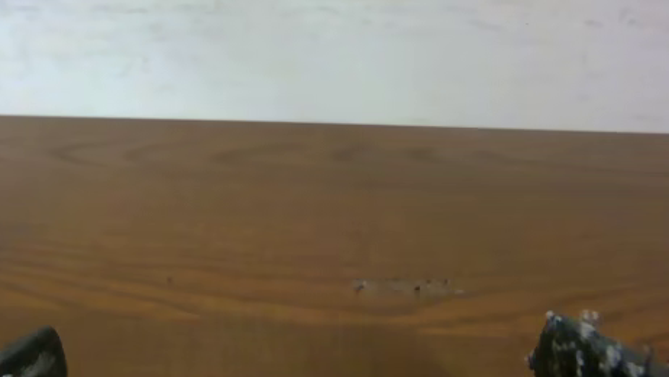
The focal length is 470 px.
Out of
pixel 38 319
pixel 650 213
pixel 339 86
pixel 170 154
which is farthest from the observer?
pixel 339 86

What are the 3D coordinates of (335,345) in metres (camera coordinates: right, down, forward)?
(0.000, 0.102, 0.304)

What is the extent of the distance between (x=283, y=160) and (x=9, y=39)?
0.39 metres

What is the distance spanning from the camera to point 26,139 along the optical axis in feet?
1.78

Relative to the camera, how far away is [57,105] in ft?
1.96

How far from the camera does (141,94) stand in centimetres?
59.2

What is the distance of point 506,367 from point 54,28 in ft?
1.98

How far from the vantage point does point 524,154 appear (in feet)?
1.81

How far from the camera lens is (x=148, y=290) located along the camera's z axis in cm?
33.6

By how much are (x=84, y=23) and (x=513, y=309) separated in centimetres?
55.6

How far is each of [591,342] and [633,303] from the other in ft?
1.06

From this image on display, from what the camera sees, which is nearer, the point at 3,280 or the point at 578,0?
the point at 3,280

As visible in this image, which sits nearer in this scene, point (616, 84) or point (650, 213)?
point (650, 213)

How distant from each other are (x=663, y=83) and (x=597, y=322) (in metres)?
0.39

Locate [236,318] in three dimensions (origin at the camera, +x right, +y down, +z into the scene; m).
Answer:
(-0.068, 0.090, 0.319)

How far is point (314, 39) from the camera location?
56.0 centimetres

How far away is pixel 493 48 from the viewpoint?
1.858 feet

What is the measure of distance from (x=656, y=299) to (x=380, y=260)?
198 mm

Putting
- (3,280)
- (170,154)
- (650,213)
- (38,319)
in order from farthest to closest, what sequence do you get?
(170,154) > (650,213) > (3,280) > (38,319)

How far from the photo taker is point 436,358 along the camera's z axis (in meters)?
0.30

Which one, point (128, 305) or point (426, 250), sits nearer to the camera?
point (128, 305)

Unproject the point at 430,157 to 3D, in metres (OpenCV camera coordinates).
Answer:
(0.105, -0.034, 0.537)

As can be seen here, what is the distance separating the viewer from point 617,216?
45.0 cm
